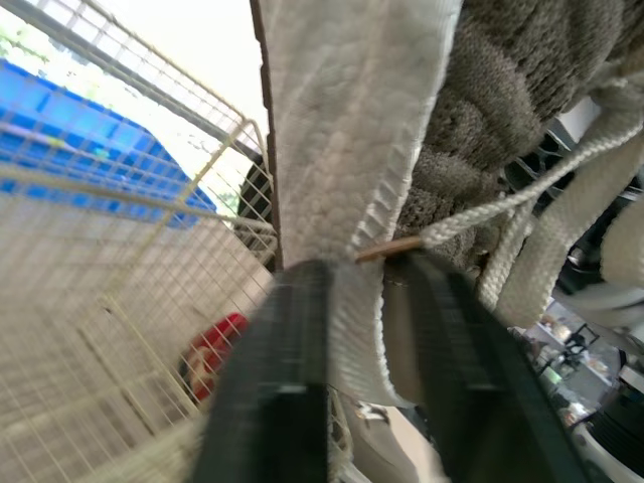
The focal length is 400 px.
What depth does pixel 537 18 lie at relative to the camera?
8.0 cm

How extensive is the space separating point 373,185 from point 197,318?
401 mm

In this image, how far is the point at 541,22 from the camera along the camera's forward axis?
0.081 metres

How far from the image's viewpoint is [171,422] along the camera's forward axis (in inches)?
12.11

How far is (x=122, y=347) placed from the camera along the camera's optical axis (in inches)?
13.24

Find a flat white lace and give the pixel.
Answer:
(347,150)

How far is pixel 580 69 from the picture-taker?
91 mm

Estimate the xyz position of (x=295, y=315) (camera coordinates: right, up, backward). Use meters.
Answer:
(-0.005, -0.013, -0.072)

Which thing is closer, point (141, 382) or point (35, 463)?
point (35, 463)

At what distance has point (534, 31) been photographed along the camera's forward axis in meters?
0.082

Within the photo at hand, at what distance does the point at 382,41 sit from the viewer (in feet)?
0.250

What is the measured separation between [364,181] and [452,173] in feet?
0.082

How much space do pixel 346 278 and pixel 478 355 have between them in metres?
0.040

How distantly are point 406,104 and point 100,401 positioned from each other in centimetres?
30.1

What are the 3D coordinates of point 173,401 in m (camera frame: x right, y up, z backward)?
(-0.123, -0.131, -0.322)

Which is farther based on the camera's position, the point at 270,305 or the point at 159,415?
the point at 159,415

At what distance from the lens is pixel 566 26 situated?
0.277 ft
